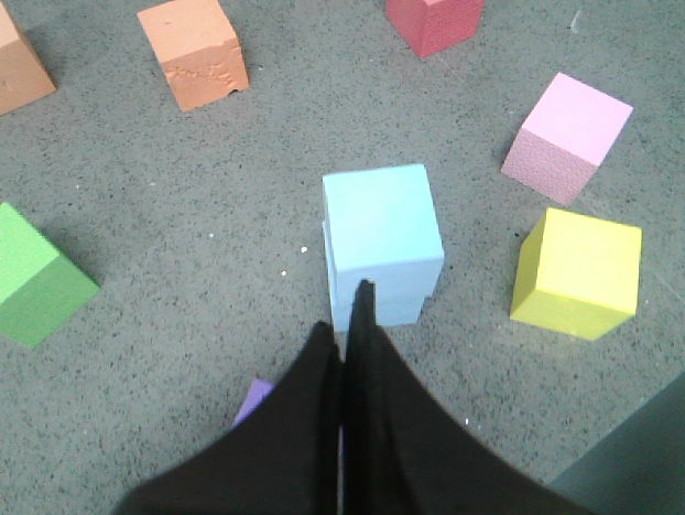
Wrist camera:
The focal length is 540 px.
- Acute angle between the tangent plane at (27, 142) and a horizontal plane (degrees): 0
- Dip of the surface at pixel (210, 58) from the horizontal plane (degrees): 88
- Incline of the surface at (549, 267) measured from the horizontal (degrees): 1
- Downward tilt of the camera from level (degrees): 66
